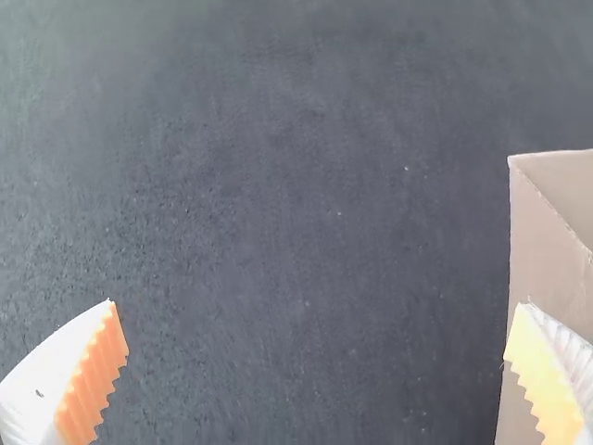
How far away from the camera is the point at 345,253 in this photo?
32.5cm

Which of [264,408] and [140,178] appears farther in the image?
[140,178]

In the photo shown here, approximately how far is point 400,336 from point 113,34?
0.378m

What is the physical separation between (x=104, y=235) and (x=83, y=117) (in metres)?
0.120

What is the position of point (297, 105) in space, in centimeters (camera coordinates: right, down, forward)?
(-1.7, -9.7, 38.3)

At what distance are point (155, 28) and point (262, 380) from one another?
1.107 ft

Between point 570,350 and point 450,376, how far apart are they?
0.645 feet

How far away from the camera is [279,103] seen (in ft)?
1.256

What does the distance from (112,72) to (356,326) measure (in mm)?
302

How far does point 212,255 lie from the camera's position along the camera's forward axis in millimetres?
322

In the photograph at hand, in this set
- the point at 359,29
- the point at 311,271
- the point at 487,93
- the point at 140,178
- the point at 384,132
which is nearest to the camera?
the point at 311,271

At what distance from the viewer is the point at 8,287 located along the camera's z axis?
0.303m

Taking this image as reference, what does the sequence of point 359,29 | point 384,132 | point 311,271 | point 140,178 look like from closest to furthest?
point 311,271 → point 140,178 → point 384,132 → point 359,29

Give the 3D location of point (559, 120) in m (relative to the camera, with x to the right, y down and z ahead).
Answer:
(0.208, -0.097, 0.390)

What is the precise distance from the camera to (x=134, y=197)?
1.118ft

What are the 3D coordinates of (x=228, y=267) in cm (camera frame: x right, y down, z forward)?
(-5.7, 2.2, 31.8)

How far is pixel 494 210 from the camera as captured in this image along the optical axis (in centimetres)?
34.4

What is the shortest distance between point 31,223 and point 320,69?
263 mm

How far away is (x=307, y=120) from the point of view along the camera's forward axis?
37.6 cm

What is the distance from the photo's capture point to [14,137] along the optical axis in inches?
14.42

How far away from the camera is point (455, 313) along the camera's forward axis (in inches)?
12.14

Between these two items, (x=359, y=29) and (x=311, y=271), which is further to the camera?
(x=359, y=29)

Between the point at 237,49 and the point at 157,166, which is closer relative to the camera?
the point at 157,166
